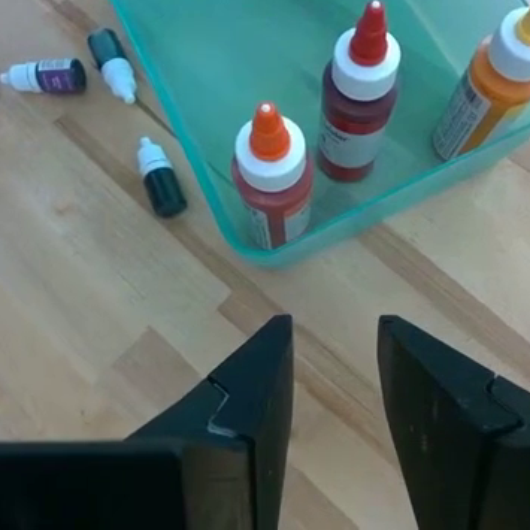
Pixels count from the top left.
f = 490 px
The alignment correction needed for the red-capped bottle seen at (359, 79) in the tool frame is 1.3cm right and 5.5cm up.
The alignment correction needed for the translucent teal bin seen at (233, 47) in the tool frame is 5.3cm left and 7.4cm up.
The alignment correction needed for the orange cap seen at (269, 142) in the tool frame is 2.2cm left and 3.3cm up.
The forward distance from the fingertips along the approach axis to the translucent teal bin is 24.1cm.
